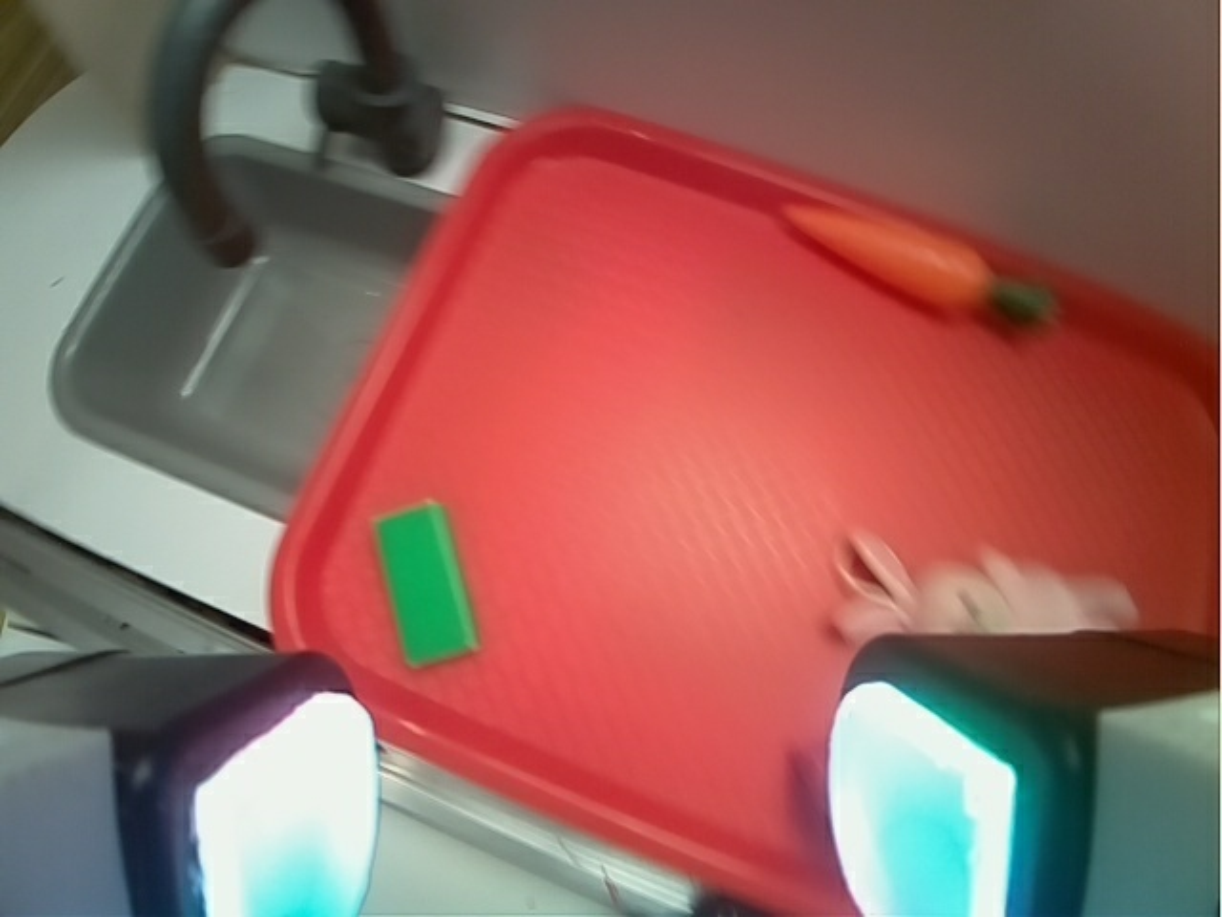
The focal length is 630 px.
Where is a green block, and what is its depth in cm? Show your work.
Position in the image: (422, 568)
Opposite edges: (407, 510), (444, 660)
Size in the image = √((444 − 407)² + (660 − 510)²) = 154 px
Physical size ≈ 6.3 cm
Distance = focal length × physical size / size in the image = 630 × 6.3 / 154 = 25.8 cm
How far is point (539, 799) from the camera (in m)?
0.233
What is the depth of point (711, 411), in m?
0.280
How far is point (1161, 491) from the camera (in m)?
0.267
